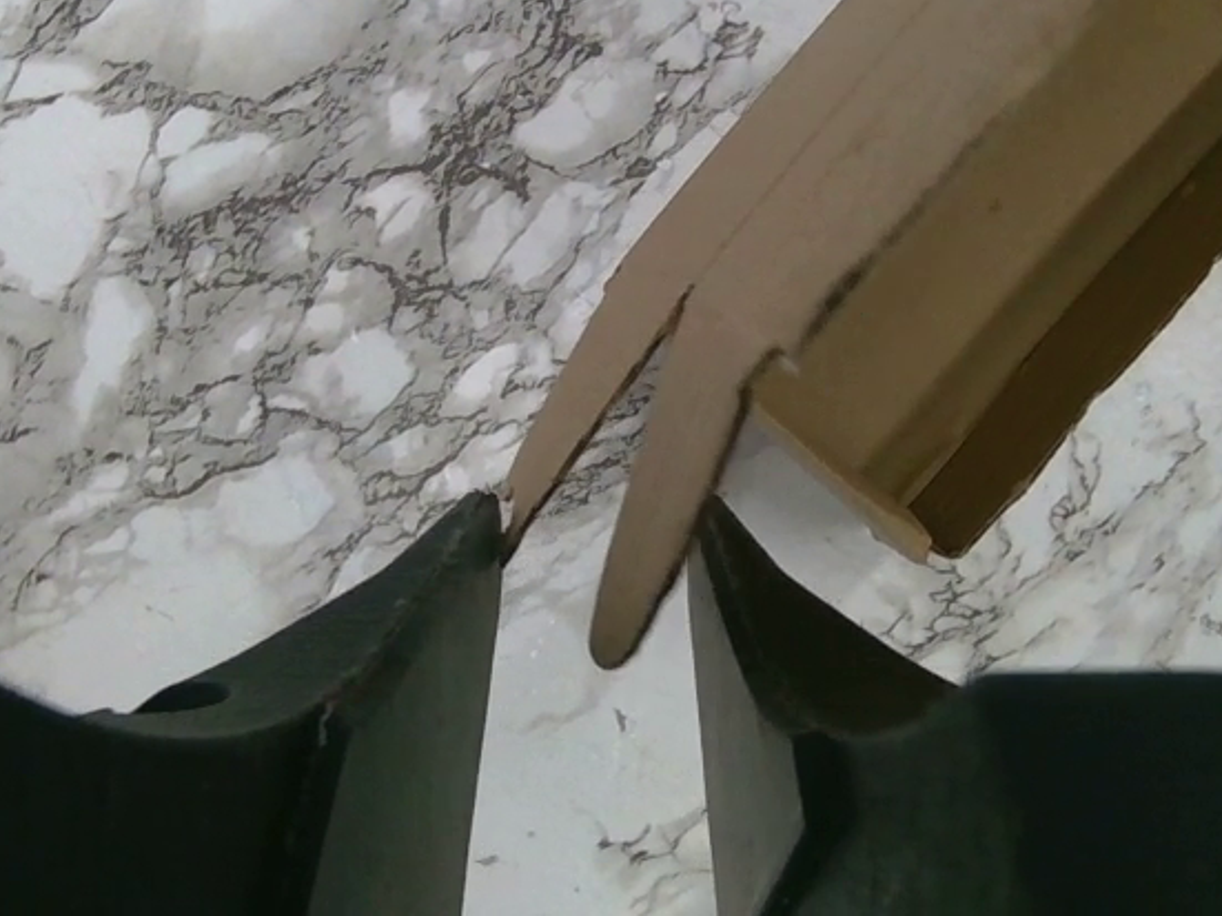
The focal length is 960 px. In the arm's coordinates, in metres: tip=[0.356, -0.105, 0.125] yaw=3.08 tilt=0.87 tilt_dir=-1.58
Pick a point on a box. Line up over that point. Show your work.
Box: pixel (1129, 18)
Where the gripper would land: (633, 463)
Gap right in the picture ≈ 0.125 m
Gap up in the picture ≈ 0.112 m
Picture right, in the arm's axes = (cos(yaw), sin(yaw)) = (cos(3.08), sin(3.08)) = (-0.998, 0.062)
Picture up, in the arm's axes = (-sin(yaw), cos(yaw)) = (-0.062, -0.998)
Move = gap right × picture right + gap up × picture up = 0.125 × (-0.998, 0.062) + 0.112 × (-0.062, -0.998) = (-0.132, -0.104) m
Goal = tip + move = (0.356, -0.105) + (-0.132, -0.104) = (0.224, -0.209) m
Length of the move = √((-0.132)² + (-0.104)²) = 0.168 m
Lined up before the move (within 0.02 m)? 0.168 ≥ 0.02, so no
